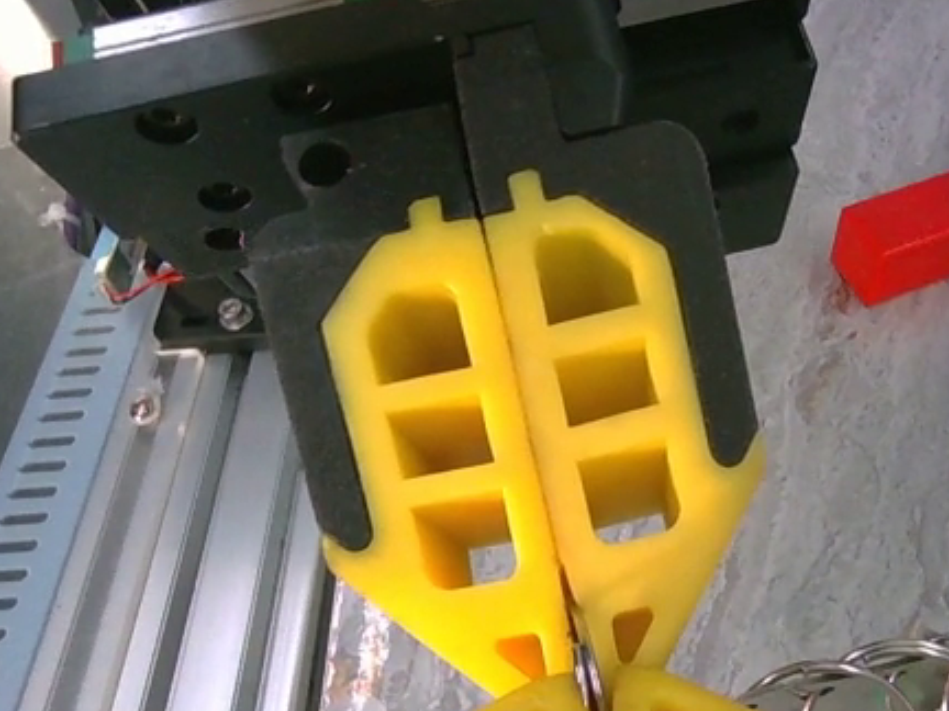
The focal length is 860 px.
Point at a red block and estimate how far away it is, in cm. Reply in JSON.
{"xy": [923, 231], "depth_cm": 31.8}
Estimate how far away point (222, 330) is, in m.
0.343
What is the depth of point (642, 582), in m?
0.097
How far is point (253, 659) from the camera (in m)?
0.274
